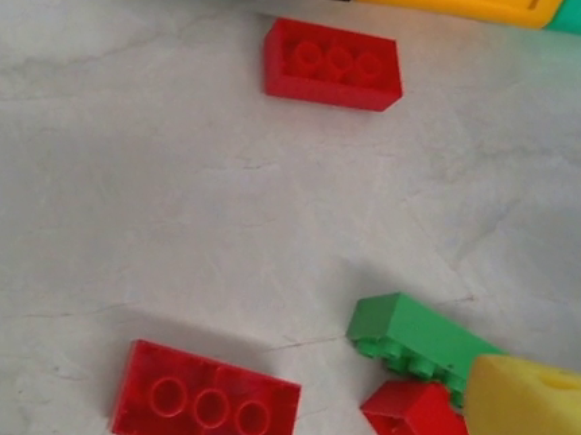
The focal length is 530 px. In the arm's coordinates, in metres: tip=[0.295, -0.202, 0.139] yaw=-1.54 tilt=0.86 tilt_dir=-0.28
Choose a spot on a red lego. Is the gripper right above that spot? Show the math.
Red lego: at (182, 400)
Where the gripper would land: (128, 384)
Gap right in the picture ≈ 0.019 m
Gap up in the picture ≈ -0.006 m
Picture right, in the arm's axes = (cos(yaw), sin(yaw)) = (cos(-1.54), sin(-1.54)) = (0.031, -1.000)
Picture up, in the arm's axes = (-sin(yaw), cos(yaw)) = (1.000, 0.031)
Move = gap right × picture right + gap up × picture up = 0.019 × (0.031, -1.000) + (-0.006) × (1.000, 0.031) = (-0.005, -0.019) m
Goal = tip + move = (0.295, -0.202) + (-0.005, -0.019) = (0.290, -0.221) m
Length of the move = √((-0.005)² + (-0.019)²) = 0.01965 m
Lined up (within 0.02 m)? 0.01965 < 0.02, so yes
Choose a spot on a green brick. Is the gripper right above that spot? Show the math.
Green brick: at (419, 342)
Where the gripper would land: (128, 384)
Gap right in the picture ≈ 0.110 m
Gap up in the picture ≈ 0.014 m
Picture right, in the arm's axes = (cos(yaw), sin(yaw)) = (cos(-1.54), sin(-1.54)) = (0.031, -1.000)
Picture up, in the arm's axes = (-sin(yaw), cos(yaw)) = (1.000, 0.031)
Move = gap right × picture right + gap up × picture up = 0.110 × (0.031, -1.000) + 0.014 × (1.000, 0.031) = (0.017, -0.110) m
Goal = tip + move = (0.295, -0.202) + (0.017, -0.110) = (0.312, -0.312) m
Length of the move = √(0.017² + (-0.110)²) = 0.111 m
Lined up (within 0.02 m)? 0.111 ≥ 0.02, so no
